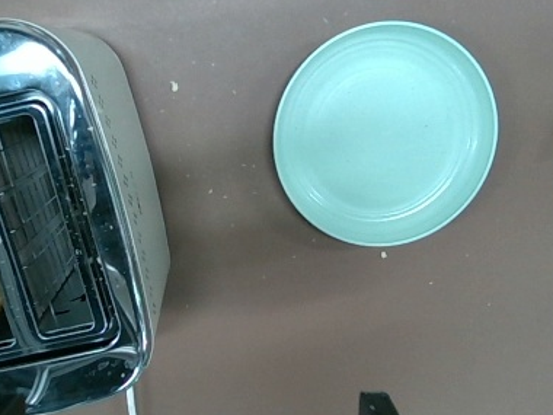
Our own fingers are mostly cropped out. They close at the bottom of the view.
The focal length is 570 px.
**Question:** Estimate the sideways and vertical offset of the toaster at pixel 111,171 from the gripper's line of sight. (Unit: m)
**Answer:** Left by 0.061 m, then up by 0.059 m.

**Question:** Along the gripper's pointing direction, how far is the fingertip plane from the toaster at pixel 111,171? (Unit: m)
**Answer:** Around 0.178 m.

